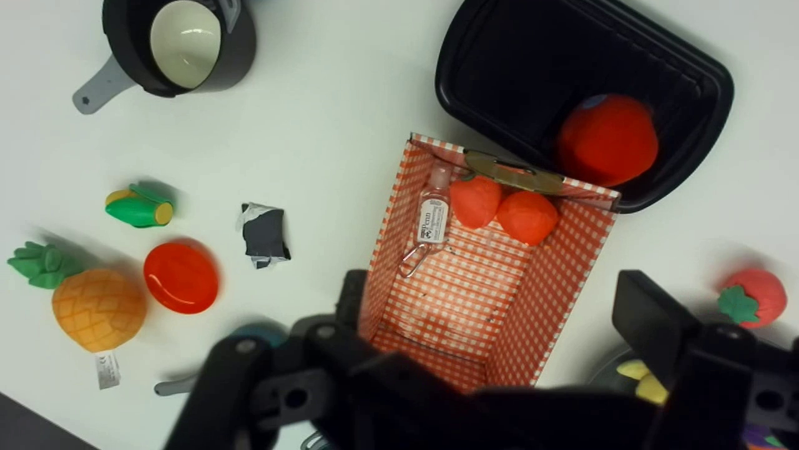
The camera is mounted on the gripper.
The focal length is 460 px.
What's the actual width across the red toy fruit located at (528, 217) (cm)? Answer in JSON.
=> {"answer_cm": 5.1}
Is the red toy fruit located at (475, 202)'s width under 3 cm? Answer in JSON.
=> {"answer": false}
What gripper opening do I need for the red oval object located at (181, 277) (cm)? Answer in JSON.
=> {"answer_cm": 9.3}
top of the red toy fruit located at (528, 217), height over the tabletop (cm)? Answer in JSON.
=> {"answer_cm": 6.1}
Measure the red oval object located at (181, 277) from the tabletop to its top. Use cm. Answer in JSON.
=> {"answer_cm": 1.7}
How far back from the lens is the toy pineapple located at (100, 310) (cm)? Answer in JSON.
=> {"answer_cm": 51.7}
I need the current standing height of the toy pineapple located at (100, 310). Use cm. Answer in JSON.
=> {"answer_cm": 8.2}
